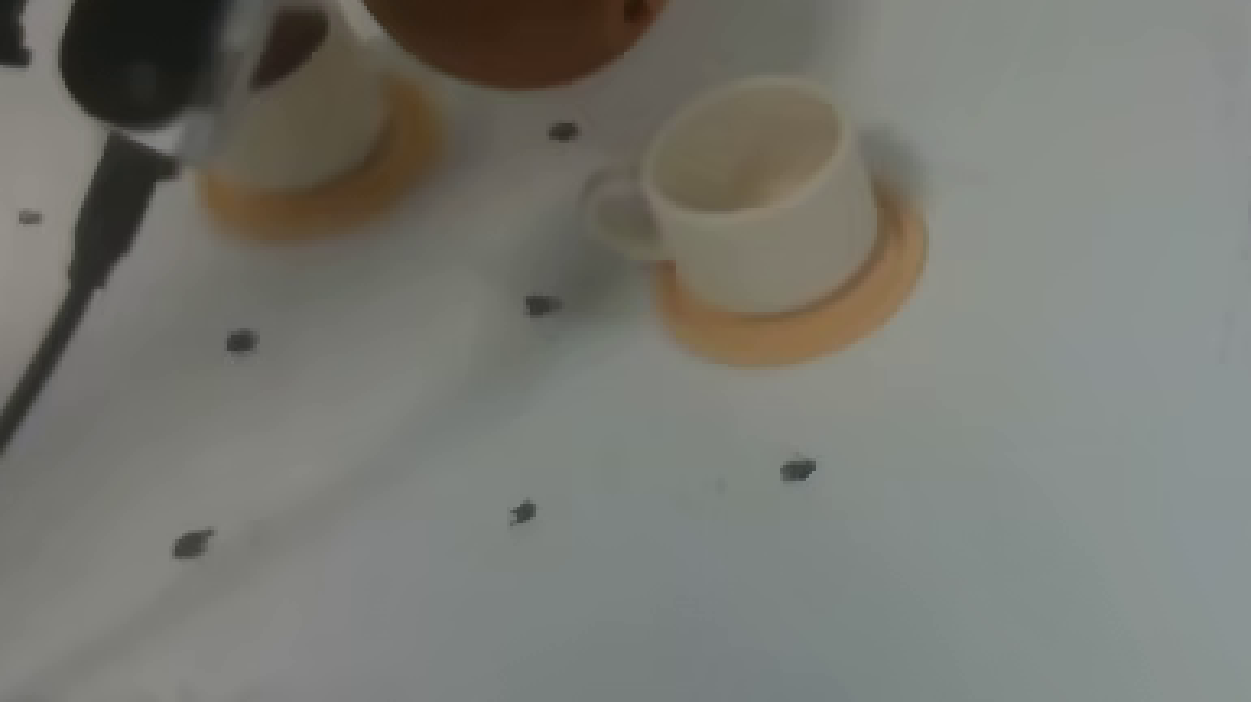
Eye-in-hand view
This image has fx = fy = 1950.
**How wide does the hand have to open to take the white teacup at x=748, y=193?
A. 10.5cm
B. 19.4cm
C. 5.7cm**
C.

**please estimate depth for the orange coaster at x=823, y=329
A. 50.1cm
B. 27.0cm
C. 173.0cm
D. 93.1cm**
A.

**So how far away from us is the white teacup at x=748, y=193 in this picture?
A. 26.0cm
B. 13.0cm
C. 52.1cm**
C.

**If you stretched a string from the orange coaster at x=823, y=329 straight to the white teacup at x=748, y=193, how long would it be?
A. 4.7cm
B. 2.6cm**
A.

